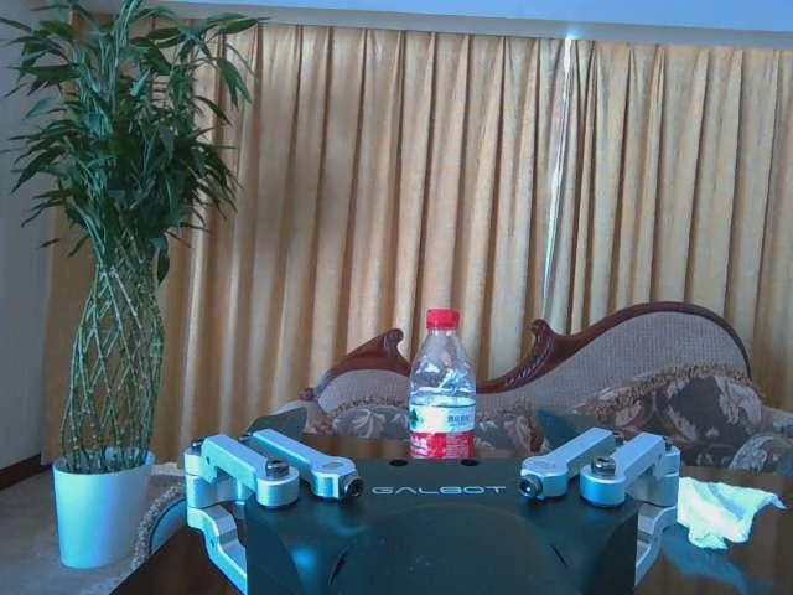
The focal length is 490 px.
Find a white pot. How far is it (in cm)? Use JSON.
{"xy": [99, 508], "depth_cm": 169.0}
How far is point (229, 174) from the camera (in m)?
2.004
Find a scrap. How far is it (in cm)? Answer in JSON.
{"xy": [725, 512], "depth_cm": 47.0}
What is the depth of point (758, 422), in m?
1.557
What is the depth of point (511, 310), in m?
2.390
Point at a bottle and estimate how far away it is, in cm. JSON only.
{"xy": [444, 396], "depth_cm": 46.1}
